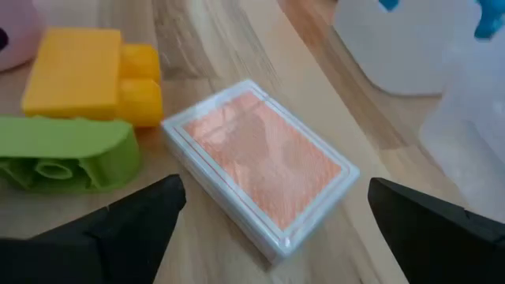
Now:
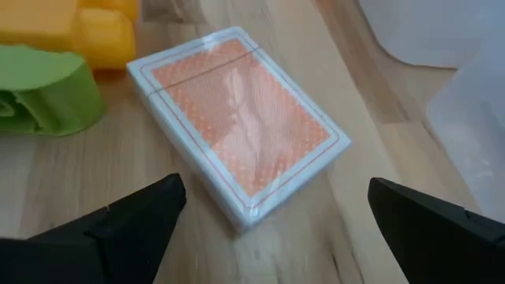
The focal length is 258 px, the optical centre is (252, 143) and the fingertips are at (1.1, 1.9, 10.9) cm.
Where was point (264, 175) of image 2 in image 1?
[292, 210]
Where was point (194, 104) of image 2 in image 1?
[222, 153]
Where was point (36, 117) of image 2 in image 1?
[91, 177]
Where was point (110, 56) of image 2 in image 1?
[145, 117]
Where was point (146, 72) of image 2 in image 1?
[178, 128]
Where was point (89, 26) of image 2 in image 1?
[129, 94]
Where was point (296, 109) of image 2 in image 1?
[309, 148]
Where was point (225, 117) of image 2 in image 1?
[250, 161]
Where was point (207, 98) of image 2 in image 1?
[233, 145]
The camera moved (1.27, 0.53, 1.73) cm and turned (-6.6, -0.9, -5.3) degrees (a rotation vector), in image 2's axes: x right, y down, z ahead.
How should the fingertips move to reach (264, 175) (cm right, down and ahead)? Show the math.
Match in image 1: (292, 210)
Lens distortion: small
Corrected for the turn = (292, 210) rotated by (6.6, 0.9, 5.3) degrees = (290, 183)
Disparity in x = 290 − 264 = 26 px
Pixels from centre = 290 − 252 = 38 px
Depth = (focal length × move right − pixels from centre × move ahead) ÷ disparity = (258 × 1.27 − 38 × 1.73) ÷ 26 = (327.66 − 65.74) ÷ 26 = 261.92 ÷ 26 = 10.1 cm
Right of the camera = (x − centre x) × depth ÷ focal length = (264 − 252) × 10.1 ÷ 258 = 0.5 cm
Down from the camera = (y − centre y) × depth ÷ focal length = (175 − 143) × 10.1 ÷ 258 = 1.3 cm
From the fingertips = (right, down, depth) − fingertips = (0.5, 1.3, 10.1) − (1.1, 1.9, 10.9) = (-0.6, -0.6, -0.8) cm
Would closing now pinch that exact spot? yes
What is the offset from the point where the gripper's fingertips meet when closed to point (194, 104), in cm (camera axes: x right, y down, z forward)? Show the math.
Match in image 1: (222, 153)
Lens distortion: small
Corrected for the turn = (222, 153) rotated by (6.6, 0.9, 5.3) degrees = (227, 121)
Disparity in x = 227 − 194 = 33 px
Pixels from centre = 227 − 252 = -25 px
Depth = (focal length × move right − pixels from centre × move ahead) ÷ disparity = (258 × 1.27 − (-25) × 1.73) ÷ 33 = (327.66 − (-43.25)) ÷ 33 = 370.91 ÷ 33 = 11.2 cm
Right of the camera = (x − centre x) × depth ÷ focal length = (194 − 252) × 11.2 ÷ 258 = -2.5 cm
Down from the camera = (y − centre y) × depth ÷ focal length = (104 − 143) × 11.2 ÷ 258 = -1.7 cm
From the fingertips = (right, down, depth) − fingertips = (-2.5, -1.7, 11.2) − (1.1, 1.9, 10.9) = (-3.6, -3.6, 0.3) cm
Would closing now pinch that exact spot? no
